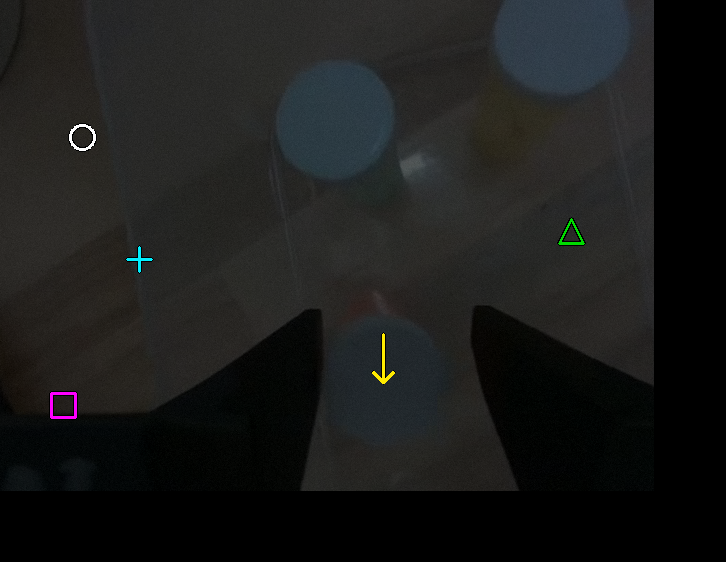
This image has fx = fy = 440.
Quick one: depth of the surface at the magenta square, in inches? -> 7.1 in
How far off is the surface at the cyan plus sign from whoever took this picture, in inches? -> 6.9 in
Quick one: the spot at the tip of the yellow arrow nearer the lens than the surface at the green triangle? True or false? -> True
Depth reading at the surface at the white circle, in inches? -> 7.1 in
